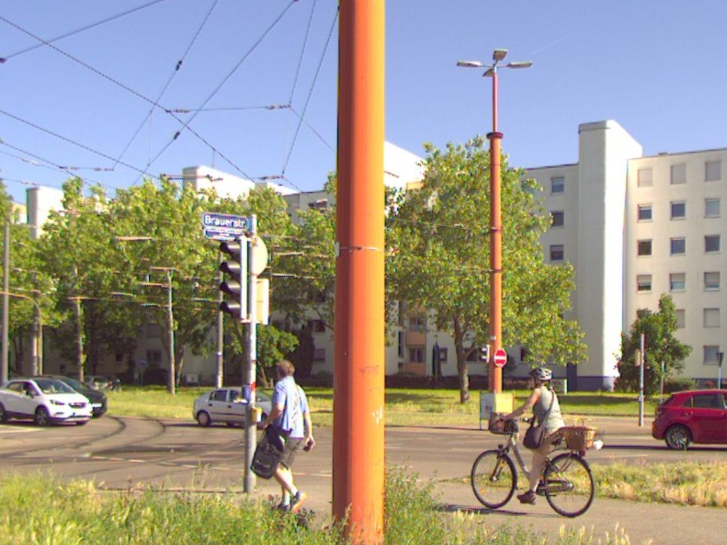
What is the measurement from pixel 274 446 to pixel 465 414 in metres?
25.2

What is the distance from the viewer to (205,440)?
2275 centimetres

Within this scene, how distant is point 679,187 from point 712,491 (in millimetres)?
64506

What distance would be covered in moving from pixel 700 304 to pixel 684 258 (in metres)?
3.70

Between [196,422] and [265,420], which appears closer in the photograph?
[265,420]

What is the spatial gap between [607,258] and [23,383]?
49.0 m

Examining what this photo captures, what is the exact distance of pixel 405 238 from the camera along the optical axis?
54185mm

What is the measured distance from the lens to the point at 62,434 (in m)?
25.5

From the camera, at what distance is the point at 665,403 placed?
2170 cm

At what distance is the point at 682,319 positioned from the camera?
231ft

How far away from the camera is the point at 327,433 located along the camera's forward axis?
7642 mm

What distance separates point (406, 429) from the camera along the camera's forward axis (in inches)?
1089

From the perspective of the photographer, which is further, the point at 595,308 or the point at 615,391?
the point at 595,308

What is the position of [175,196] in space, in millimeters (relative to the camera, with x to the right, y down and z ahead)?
(-11387, -4331, 56365)

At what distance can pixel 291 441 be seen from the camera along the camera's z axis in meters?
10.6

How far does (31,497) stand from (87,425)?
2035cm

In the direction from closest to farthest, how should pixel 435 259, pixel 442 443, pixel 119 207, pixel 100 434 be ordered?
pixel 442 443 → pixel 100 434 → pixel 435 259 → pixel 119 207

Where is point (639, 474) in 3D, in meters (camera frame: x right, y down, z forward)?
(4.00, 2.80, 12.70)

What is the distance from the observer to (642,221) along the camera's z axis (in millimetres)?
72837

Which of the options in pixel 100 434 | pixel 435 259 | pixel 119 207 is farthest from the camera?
pixel 119 207

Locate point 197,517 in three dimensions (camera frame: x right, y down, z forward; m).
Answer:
(-1.42, 2.02, 7.68)

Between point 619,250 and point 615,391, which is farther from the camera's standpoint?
point 619,250

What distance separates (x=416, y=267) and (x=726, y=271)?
96.9 feet
